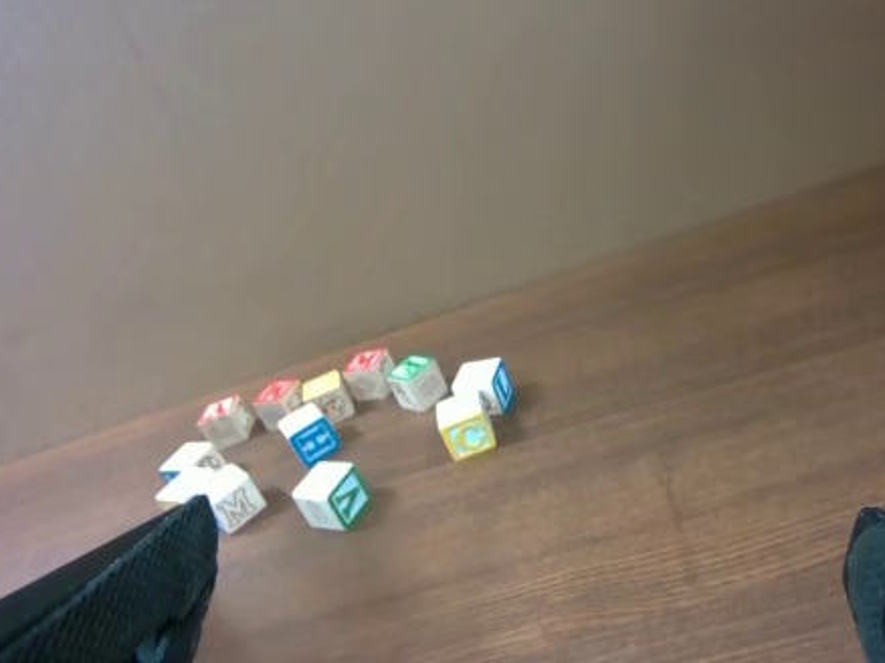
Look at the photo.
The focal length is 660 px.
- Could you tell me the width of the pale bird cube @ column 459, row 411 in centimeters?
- around 3.2 centimeters
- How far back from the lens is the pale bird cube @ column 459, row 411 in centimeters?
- around 42.7 centimeters
